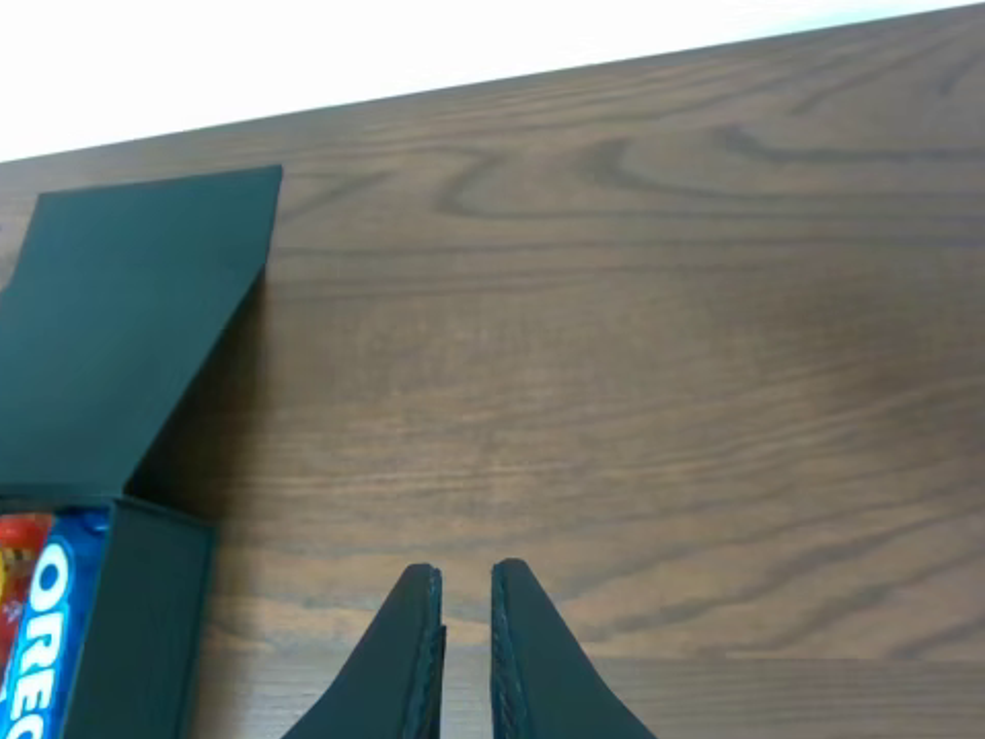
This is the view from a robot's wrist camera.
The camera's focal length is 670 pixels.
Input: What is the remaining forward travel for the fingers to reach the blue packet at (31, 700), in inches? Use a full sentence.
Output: In the pointing direction, the distance still to close between the jaws and the blue packet at (31, 700) is 4.6in.
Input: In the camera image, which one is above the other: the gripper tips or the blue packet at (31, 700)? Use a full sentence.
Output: In the camera image, the gripper tips are above the blue packet at (31, 700).
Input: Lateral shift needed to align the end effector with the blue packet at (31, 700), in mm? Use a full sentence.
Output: Lining my fingers up with the blue packet at (31, 700) takes a sideways move of 176mm to the left.
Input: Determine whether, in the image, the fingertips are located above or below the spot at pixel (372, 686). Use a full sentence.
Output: In the image, the fingertips are above the spot at pixel (372, 686).
